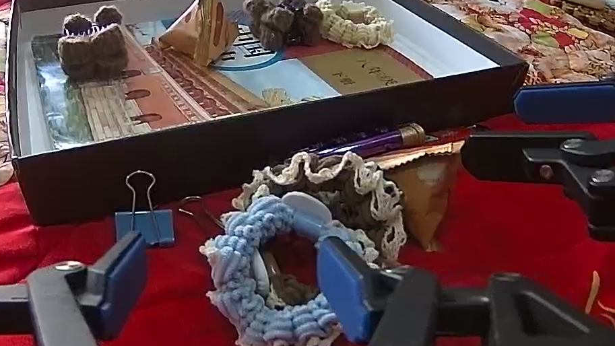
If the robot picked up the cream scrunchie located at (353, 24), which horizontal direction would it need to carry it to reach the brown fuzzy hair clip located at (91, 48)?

Left.

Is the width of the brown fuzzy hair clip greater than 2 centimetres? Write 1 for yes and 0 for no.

1

